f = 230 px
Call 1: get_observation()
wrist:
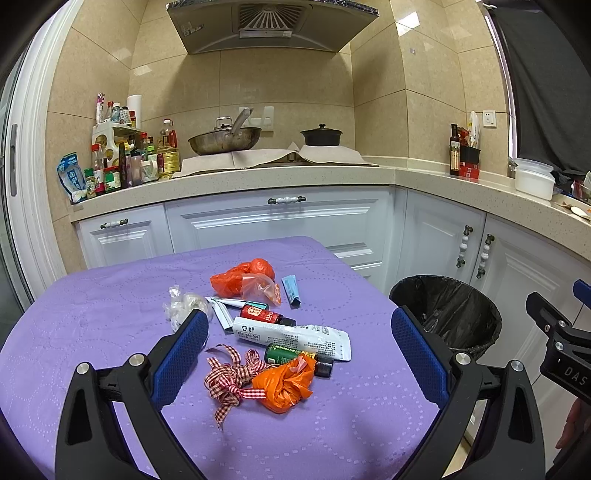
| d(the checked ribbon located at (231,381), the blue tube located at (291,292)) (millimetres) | 170 |
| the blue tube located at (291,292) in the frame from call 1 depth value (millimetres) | 323 |
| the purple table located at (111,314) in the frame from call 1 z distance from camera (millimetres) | 272 |
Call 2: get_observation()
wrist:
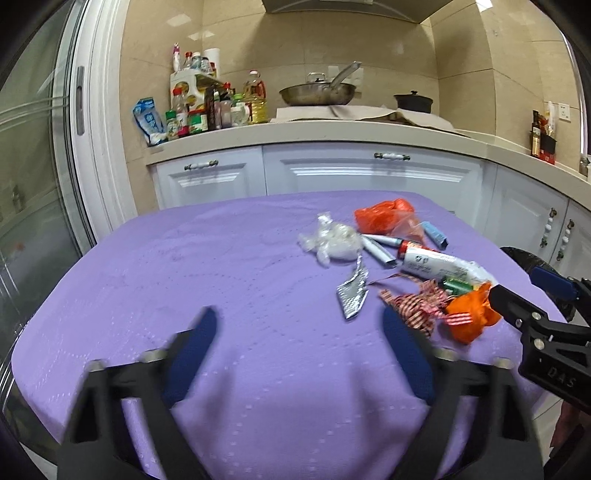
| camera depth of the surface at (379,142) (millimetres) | 594 |
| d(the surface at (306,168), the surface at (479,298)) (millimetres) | 601 |
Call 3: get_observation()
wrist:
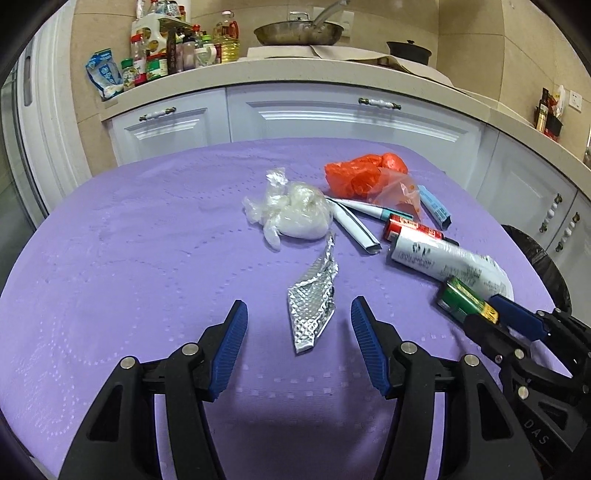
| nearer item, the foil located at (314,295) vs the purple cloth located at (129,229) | foil |
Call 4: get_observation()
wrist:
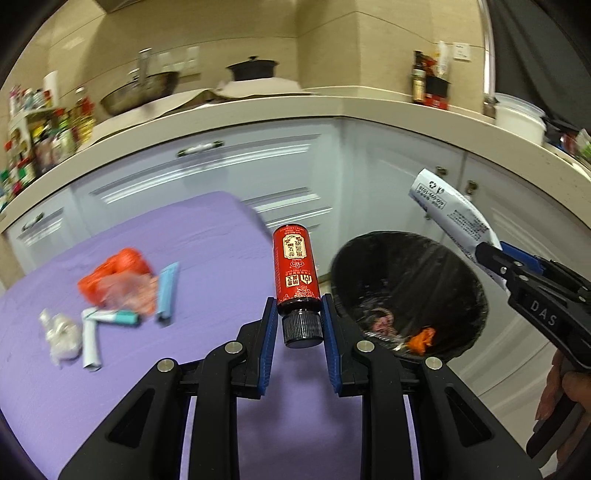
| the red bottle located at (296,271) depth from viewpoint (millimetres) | 118 |
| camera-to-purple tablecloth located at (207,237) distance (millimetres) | 294 |
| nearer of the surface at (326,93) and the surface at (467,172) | surface at (467,172) |
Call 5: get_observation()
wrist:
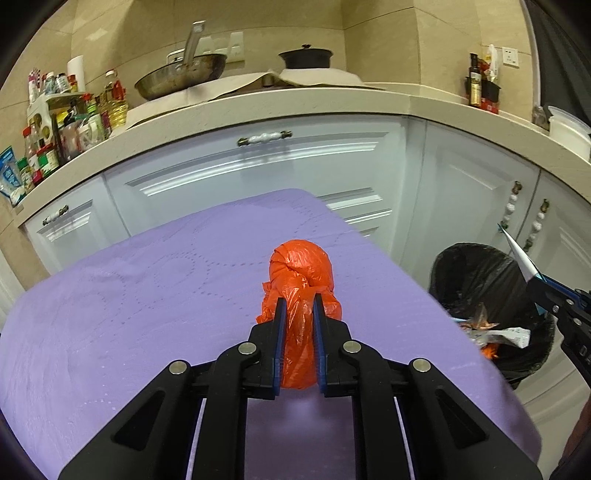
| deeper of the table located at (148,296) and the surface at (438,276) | surface at (438,276) |
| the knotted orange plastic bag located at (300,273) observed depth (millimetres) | 134 |
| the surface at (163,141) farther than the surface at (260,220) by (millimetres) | 63 |
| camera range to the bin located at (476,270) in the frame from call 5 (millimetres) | 350 |
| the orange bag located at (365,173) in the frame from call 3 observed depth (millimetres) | 206 |
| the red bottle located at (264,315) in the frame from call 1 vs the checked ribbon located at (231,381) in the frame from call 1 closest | checked ribbon |
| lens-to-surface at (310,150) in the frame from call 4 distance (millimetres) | 623 |
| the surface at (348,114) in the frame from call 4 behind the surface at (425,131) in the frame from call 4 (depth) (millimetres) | 196 |
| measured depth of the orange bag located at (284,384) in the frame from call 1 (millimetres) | 171 |
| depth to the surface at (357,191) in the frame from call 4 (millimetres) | 673 |
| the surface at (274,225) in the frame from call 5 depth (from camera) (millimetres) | 289 |
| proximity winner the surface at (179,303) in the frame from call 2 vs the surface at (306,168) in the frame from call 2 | surface at (179,303) in the frame from call 2 |
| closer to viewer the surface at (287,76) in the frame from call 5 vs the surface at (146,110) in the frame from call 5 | surface at (146,110) in the frame from call 5 |
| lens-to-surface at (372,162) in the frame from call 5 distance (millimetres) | 575 |
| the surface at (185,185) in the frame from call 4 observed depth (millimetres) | 524 |
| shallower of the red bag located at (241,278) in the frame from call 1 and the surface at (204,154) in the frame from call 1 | red bag located at (241,278) in the frame from call 1 |
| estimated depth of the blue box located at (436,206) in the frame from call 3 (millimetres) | 207 |
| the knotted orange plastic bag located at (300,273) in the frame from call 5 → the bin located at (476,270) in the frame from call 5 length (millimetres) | 418 |
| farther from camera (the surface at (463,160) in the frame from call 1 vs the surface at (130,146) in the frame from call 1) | surface at (463,160) in the frame from call 1 |
